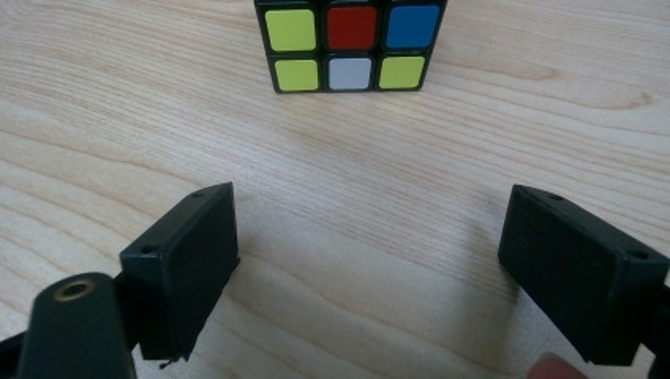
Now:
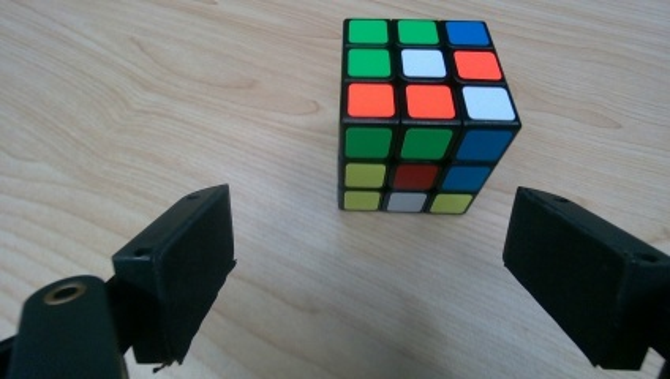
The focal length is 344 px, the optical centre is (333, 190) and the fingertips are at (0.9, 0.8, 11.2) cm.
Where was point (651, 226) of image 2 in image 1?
[629, 92]
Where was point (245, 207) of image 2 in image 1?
[169, 98]
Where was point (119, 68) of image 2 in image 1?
out of view
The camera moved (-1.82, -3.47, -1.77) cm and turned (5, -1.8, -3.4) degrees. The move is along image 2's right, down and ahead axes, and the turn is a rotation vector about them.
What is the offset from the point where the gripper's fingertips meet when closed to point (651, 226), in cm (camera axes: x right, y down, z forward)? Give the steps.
Match in image 1: (629, 92)
Lens distortion: small
With the camera's turn undone = (629, 92) rotated by (-5, 1.8, 3.4) degrees = (647, 139)
Disparity in y = 139 - 226 = -87 px
Pixels from centre = 139 - 190 = -51 px
Depth = (focal length * move down - pixels from centre * move ahead) / disparity = (344 * (-3.47) - (-51) * (-1.77)) / (-87) = (-1193.68 - 90.27) / (-87) = -1283.95 / (-87) = 14.8 cm
Right of the camera = (x - centre x) * depth / focal length = (651 - 333) * 14.8 / 344 = 13.7 cm
Down from the camera = (y - centre y) * depth / focal length = (226 - 190) * 14.8 / 344 = 1.5 cm
From the fingertips = (right, down, depth) - fingertips = (13.7, 1.5, 14.8) - (0.9, 0.8, 11.2) = (12.8, 0.7, 3.6) cm
Between the fingers? no
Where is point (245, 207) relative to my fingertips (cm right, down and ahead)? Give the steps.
Match in image 1: (169, 98)
Lens distortion: small
With the camera's turn undone = (169, 98) rotated by (-5, 1.8, 3.4) degrees = (190, 122)
Disparity in y = 122 - 207 = -85 px
Pixels from centre = 122 - 190 = -68 px
Depth = (focal length * move down - pixels from centre * move ahead) / disparity = (344 * (-3.47) - (-68) * (-1.77)) / (-85) = (-1193.68 - 120.36) / (-85) = -1314.04 / (-85) = 15.5 cm
Right of the camera = (x - centre x) * depth / focal length = (245 - 333) * 15.5 / 344 = -4.0 cm
Down from the camera = (y - centre y) * depth / focal length = (207 - 190) * 15.5 / 344 = 0.8 cm
From the fingertips = (right, down, depth) - fingertips = (-4.0, 0.8, 15.5) - (0.9, 0.8, 11.2) = (-4.9, 0.0, 4.3) cm
Between the fingers? no
